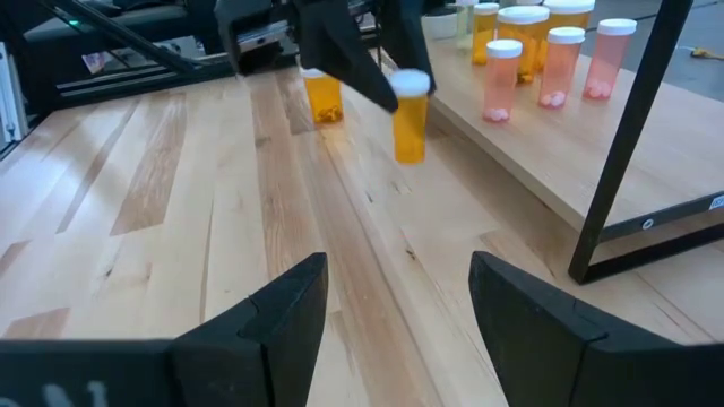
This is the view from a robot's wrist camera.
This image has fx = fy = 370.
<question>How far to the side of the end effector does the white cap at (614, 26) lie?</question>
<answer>right 19 cm</answer>
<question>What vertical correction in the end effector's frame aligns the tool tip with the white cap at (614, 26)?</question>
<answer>up 9 cm</answer>
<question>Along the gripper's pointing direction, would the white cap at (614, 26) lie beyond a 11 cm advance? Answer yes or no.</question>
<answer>yes</answer>
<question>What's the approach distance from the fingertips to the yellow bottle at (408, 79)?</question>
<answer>15 cm</answer>
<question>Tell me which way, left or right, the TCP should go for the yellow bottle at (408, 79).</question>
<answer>right</answer>
